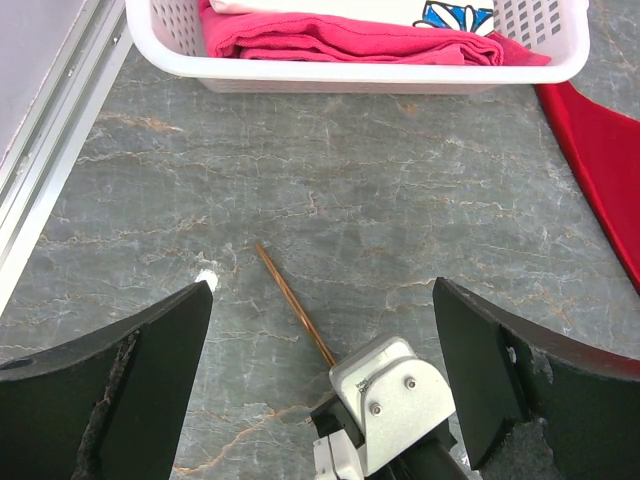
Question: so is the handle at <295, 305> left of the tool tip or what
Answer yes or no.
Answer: yes

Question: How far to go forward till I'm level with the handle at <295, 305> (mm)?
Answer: 96 millimetres

